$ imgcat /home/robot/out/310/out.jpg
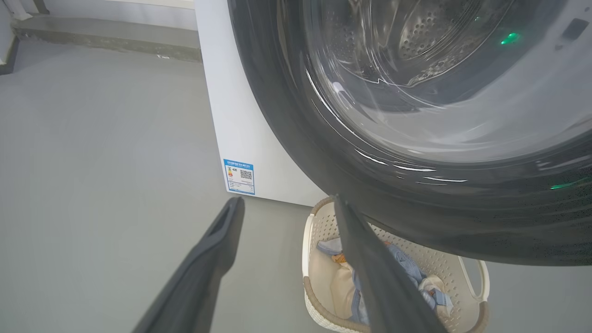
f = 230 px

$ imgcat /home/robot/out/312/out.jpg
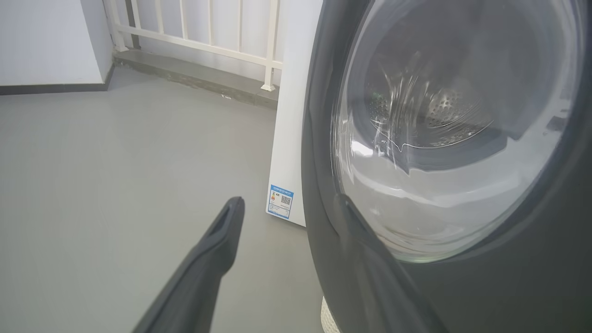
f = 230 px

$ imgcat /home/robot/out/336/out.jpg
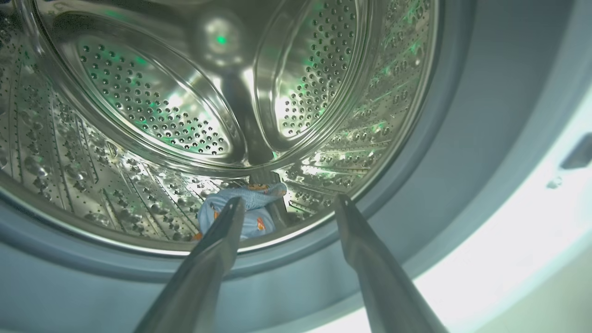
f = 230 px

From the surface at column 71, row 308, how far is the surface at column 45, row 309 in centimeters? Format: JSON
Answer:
{"answer_cm": 1.4}
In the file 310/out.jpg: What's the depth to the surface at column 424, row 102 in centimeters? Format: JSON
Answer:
{"answer_cm": 35.6}
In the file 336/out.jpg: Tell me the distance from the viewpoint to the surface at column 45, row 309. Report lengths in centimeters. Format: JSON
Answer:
{"answer_cm": 12.9}
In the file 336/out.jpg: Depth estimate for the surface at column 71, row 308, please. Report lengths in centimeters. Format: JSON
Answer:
{"answer_cm": 13.9}
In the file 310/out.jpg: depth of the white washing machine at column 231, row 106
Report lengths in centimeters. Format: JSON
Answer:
{"answer_cm": 38.5}
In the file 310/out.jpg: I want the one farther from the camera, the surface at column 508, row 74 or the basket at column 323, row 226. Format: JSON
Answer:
{"answer": "basket at column 323, row 226"}
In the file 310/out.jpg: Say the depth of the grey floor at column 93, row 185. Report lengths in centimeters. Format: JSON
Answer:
{"answer_cm": 54.6}
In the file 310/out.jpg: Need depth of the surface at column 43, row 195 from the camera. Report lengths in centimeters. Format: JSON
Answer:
{"answer_cm": 50.9}
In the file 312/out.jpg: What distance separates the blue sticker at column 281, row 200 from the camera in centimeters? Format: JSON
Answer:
{"answer_cm": 61.1}
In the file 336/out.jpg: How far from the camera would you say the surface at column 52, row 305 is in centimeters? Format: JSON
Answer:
{"answer_cm": 13.3}
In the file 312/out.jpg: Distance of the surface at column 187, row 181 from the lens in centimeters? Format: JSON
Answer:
{"answer_cm": 73.2}
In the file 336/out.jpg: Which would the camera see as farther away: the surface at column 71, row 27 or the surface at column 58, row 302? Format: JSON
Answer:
{"answer": "surface at column 71, row 27"}
